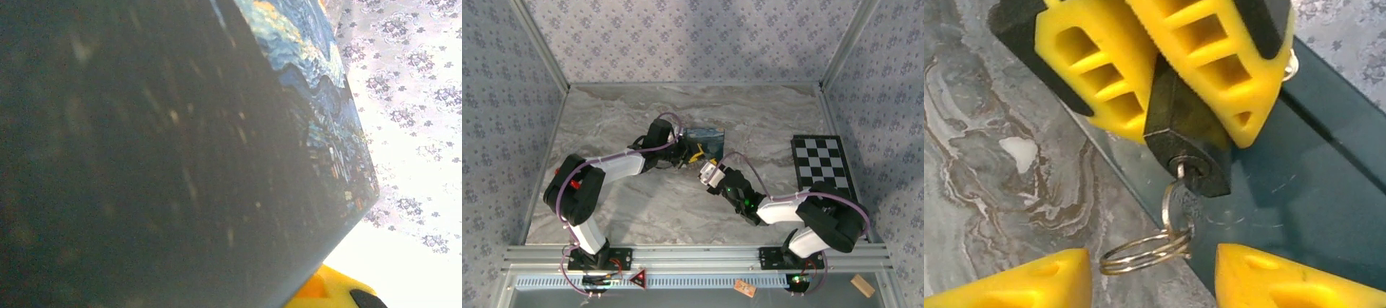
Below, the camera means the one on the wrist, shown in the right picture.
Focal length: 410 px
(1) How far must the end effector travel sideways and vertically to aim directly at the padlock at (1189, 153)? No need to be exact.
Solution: 8mm to the right / 21mm up
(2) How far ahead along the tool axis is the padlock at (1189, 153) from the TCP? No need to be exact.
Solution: 15mm
